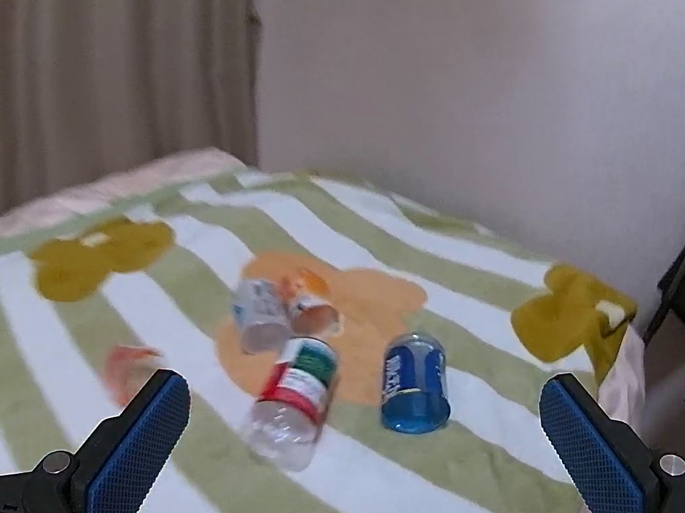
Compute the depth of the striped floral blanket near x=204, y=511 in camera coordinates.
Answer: 324 mm
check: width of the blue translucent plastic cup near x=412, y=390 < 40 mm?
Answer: No
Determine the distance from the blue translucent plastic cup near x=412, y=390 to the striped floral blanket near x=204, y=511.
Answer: 239 mm
